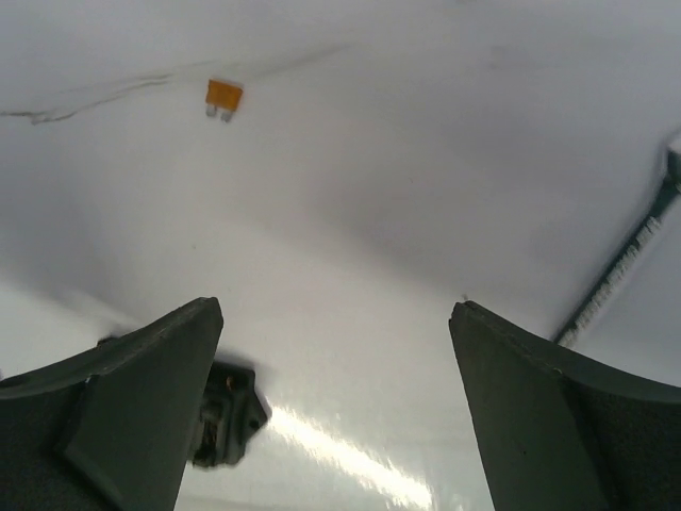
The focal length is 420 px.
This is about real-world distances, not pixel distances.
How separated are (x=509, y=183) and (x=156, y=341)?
16.8 cm

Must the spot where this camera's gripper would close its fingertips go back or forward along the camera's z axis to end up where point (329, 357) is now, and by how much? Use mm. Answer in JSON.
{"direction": "forward", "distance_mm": 70}

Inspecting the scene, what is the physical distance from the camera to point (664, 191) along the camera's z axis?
0.606 feet

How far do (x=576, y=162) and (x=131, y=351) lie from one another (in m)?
0.196

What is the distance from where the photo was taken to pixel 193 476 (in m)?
0.237

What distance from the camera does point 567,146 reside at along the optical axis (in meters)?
0.193

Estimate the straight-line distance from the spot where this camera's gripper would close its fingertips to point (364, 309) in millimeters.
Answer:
68

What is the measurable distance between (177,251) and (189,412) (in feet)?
0.435

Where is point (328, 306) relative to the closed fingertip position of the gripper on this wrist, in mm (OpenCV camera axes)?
(-2, 7, 69)

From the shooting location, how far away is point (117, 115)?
0.782 ft

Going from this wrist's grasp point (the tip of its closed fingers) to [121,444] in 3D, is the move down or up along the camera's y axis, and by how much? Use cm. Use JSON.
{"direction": "down", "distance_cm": 1.9}

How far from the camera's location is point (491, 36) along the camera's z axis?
19.8 centimetres

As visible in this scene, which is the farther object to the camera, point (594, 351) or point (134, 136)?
point (134, 136)

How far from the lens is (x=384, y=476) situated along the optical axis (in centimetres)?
21.5

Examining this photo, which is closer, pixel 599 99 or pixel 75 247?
pixel 599 99

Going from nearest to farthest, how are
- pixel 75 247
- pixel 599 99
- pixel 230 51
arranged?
pixel 599 99, pixel 230 51, pixel 75 247

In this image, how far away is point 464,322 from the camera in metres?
0.136

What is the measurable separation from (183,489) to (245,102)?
220mm

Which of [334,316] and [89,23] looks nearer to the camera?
[334,316]

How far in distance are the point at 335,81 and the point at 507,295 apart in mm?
137

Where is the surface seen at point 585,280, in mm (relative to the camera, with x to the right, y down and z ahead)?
(113, 10, 193)

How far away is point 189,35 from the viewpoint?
0.228 m

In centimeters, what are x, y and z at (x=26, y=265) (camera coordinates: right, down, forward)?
(-19.5, 0.4, 25.4)

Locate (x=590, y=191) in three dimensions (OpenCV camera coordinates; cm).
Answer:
(11.4, -3.1, 19.2)

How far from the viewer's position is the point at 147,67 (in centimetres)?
23.4

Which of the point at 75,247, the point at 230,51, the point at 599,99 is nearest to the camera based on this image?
the point at 599,99

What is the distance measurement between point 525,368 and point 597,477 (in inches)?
1.06
